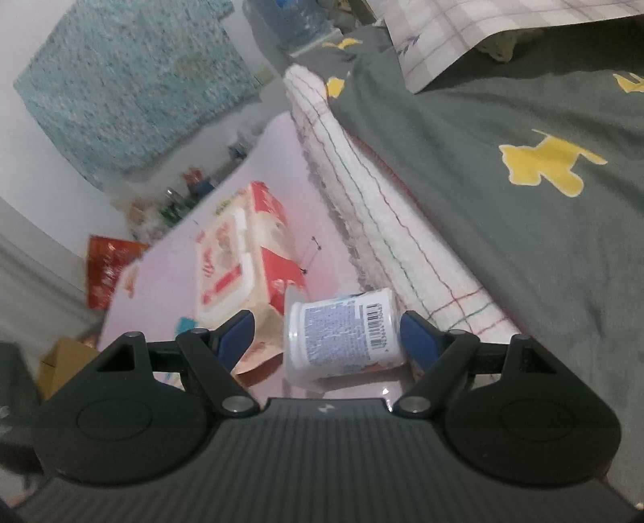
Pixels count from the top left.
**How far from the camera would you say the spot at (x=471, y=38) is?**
0.225 meters.

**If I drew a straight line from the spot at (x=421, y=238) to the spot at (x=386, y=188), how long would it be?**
0.052 meters.

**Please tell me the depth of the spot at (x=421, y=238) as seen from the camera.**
0.192 meters.

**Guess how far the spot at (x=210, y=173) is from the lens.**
1.750 meters.

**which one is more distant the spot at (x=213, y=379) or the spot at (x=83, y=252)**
The spot at (x=83, y=252).

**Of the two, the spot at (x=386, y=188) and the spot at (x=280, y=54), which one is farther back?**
The spot at (x=280, y=54).

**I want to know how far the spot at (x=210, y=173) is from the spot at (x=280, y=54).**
0.857 meters.

